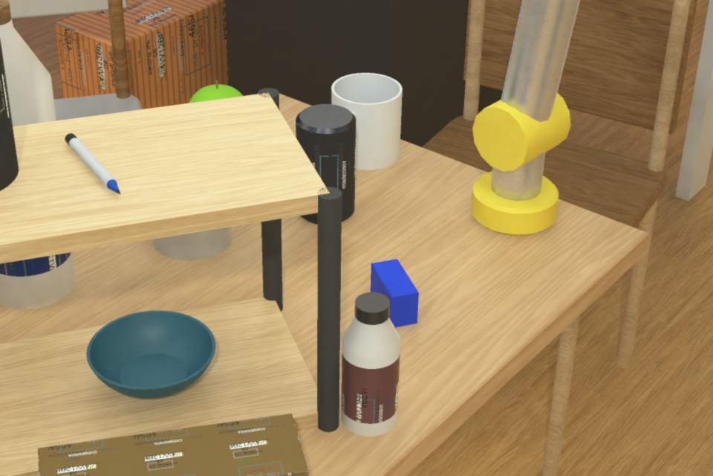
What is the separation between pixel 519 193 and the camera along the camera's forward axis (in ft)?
4.707

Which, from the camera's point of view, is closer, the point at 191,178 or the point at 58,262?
the point at 191,178

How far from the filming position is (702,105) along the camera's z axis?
305.6 centimetres

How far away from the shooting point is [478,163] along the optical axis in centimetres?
240.5

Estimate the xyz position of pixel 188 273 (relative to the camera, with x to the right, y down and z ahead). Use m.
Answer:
(-0.178, 0.037, 1.372)

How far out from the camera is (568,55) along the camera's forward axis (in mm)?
2384

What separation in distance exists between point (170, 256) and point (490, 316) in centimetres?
35.0

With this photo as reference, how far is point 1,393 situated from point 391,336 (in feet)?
1.182

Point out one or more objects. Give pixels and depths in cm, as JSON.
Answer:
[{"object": "mug", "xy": [372, 117], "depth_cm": 152.4}, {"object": "pen", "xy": [92, 162], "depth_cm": 105.8}]

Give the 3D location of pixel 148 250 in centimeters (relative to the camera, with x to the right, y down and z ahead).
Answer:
(-22.6, 1.3, 140.8)

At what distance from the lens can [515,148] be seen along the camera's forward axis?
4.545ft

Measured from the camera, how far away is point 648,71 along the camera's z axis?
231.8cm

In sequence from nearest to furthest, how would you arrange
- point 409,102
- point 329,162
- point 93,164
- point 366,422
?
point 93,164, point 366,422, point 329,162, point 409,102

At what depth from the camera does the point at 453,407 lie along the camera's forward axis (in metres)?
1.197

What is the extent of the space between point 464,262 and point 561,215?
0.154 m

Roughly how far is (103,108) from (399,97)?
3.839 feet

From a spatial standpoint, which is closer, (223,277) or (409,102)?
(223,277)

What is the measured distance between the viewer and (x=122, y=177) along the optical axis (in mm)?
1057
